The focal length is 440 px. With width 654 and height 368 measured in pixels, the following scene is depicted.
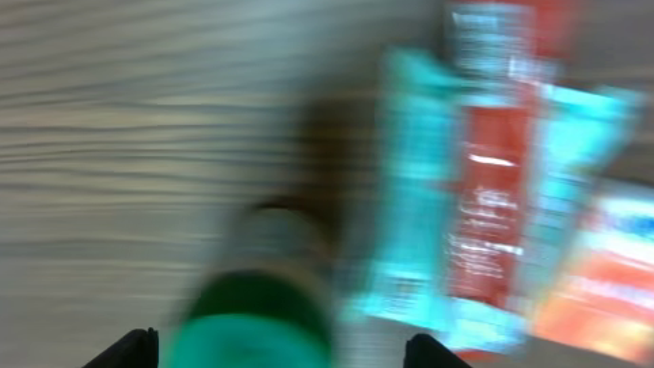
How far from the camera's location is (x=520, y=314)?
203 mm

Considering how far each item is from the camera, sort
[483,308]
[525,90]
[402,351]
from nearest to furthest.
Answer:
[525,90]
[483,308]
[402,351]

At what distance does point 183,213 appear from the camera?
0.218 metres

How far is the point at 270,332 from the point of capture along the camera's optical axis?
0.136 metres

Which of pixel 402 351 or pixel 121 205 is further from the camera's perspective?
pixel 402 351

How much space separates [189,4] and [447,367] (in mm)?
170

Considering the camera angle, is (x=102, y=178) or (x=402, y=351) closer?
(x=102, y=178)

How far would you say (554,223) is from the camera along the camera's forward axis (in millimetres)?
185

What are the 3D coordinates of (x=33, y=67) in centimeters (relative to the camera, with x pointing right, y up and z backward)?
(-13.8, 5.5, -19.5)

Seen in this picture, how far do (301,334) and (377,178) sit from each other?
0.299ft

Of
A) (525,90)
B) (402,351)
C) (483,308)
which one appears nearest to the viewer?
(525,90)

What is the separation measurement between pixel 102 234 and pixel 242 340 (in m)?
0.130

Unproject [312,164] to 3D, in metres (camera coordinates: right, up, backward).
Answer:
(-0.007, 0.009, -0.205)

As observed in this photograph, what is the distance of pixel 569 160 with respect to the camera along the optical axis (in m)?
0.176

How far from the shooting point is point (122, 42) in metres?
0.189

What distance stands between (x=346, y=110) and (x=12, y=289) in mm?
223

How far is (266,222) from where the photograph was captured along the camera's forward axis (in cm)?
20.2

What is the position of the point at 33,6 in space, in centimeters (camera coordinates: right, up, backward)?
(-13.1, 8.0, -18.5)

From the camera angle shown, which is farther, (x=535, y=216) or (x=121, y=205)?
(x=121, y=205)

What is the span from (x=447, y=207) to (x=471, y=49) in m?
0.064

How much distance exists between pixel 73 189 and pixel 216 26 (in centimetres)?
11.4

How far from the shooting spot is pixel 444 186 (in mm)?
181

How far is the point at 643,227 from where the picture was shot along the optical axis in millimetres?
183
